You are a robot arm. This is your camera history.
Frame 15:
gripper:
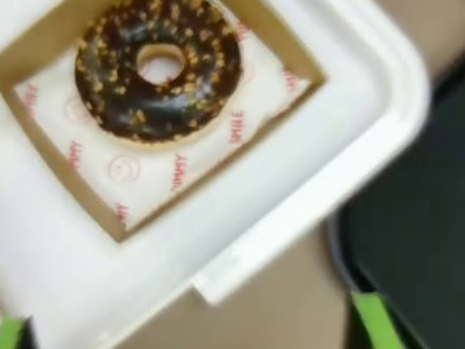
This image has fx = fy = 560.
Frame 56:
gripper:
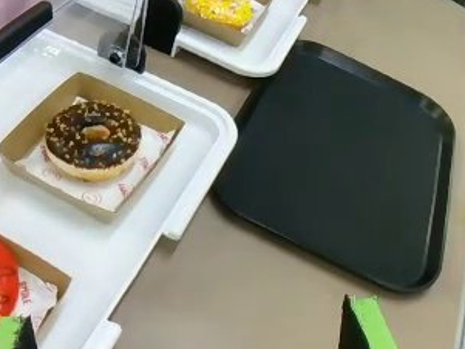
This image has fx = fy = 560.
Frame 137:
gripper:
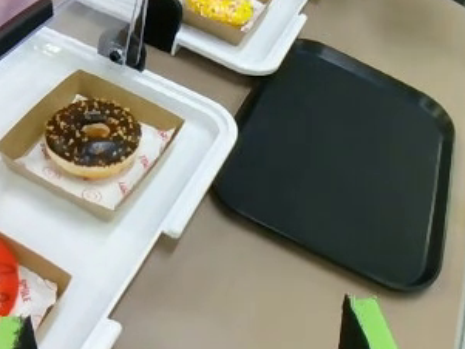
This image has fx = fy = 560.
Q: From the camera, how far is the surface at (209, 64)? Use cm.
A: 69 cm
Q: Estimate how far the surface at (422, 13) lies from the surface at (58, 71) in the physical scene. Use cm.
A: 68 cm
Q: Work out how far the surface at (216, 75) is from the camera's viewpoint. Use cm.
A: 68 cm
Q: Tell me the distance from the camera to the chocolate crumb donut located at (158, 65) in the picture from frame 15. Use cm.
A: 31 cm
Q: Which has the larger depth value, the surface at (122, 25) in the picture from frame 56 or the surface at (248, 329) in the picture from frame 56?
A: The surface at (122, 25) in the picture from frame 56
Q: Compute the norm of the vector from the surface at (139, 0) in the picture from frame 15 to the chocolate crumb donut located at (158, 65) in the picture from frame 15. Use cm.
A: 4 cm
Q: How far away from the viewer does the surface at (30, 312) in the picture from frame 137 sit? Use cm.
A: 40 cm
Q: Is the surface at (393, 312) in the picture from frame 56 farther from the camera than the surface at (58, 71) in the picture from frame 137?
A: Nope
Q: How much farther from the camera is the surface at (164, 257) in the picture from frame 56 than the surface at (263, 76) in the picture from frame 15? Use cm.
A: 18 cm
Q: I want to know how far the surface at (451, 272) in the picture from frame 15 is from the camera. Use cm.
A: 32 cm
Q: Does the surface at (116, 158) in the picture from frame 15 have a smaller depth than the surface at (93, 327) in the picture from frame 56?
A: Yep
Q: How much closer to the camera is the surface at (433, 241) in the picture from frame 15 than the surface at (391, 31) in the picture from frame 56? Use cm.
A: 56 cm
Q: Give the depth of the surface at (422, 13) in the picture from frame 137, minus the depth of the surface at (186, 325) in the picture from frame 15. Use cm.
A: 66 cm
